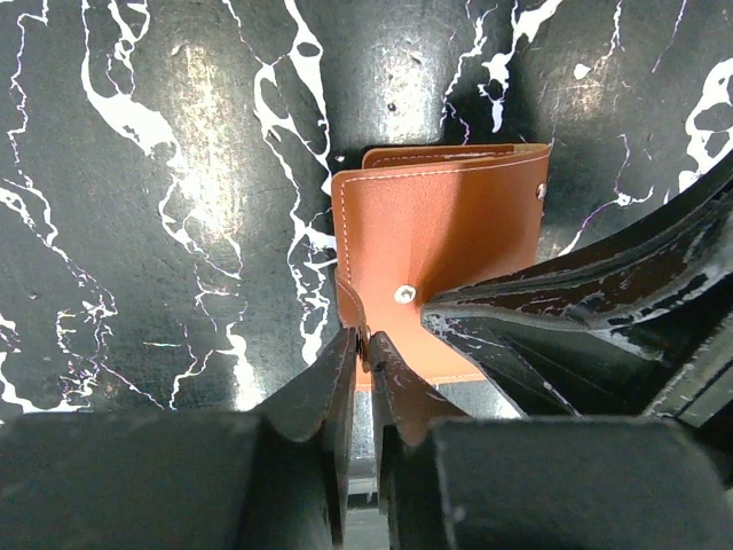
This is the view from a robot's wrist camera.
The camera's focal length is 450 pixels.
* **closer to viewer point (305, 433) vs point (267, 292):** Point (305, 433).
* **closer to viewer point (631, 228) vs point (251, 362):** Point (631, 228).
* **closer to viewer point (312, 109) vs point (389, 390):** Point (389, 390).
* **point (262, 96) distance from viewpoint:** 15.3 centimeters.
* **spatial distance point (267, 292) to point (305, 433):** 12.8 centimeters.
